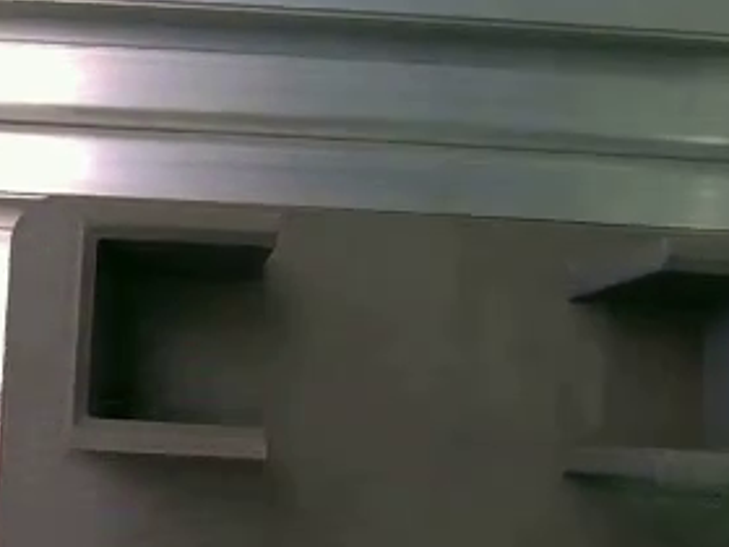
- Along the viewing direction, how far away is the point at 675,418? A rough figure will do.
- Approx. 21 centimeters
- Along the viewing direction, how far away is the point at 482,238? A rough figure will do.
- Approx. 21 centimeters
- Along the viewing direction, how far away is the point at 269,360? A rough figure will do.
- Approx. 20 centimeters
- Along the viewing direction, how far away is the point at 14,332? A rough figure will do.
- Approx. 19 centimeters
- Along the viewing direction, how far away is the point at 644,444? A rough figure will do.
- Approx. 21 centimeters
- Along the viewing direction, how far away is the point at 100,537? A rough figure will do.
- Approx. 19 centimeters
